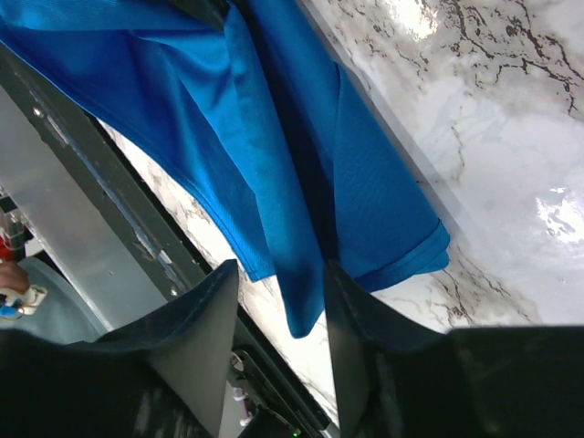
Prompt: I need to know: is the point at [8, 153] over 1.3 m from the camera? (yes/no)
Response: no

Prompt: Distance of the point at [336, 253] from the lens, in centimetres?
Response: 18.2

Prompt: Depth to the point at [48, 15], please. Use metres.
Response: 0.139

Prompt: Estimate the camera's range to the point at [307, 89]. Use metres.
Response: 0.150

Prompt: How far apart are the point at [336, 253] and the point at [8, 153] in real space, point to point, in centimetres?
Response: 60.3

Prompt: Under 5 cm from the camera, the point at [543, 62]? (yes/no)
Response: no

